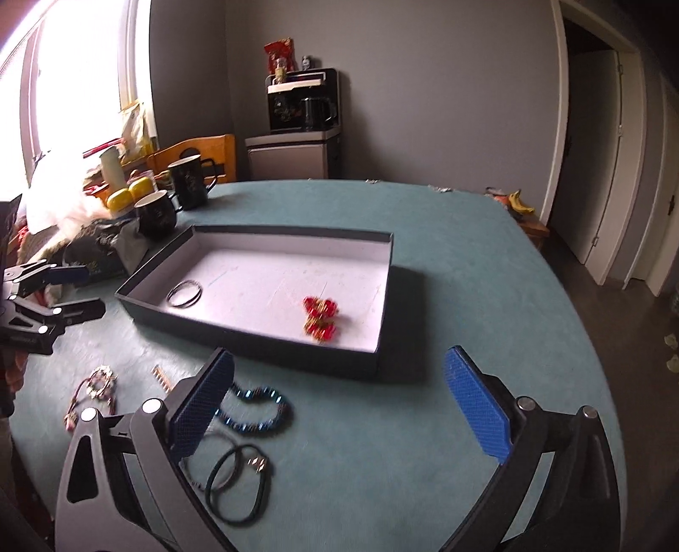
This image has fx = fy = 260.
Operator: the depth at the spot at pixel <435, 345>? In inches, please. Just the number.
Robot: 8.5
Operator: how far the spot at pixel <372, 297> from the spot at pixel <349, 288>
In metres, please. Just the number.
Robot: 0.027
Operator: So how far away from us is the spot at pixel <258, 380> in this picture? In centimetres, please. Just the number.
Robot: 19.6
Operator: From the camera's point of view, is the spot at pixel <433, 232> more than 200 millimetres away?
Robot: Yep
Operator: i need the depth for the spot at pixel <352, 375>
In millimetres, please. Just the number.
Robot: 188
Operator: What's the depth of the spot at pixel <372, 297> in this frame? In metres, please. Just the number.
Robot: 0.268
